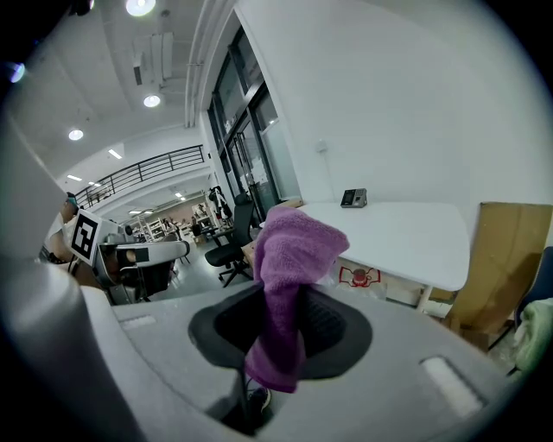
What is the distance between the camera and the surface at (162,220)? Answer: 4.01 m.
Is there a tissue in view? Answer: No.
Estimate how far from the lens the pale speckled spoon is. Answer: Can't see any pale speckled spoon.
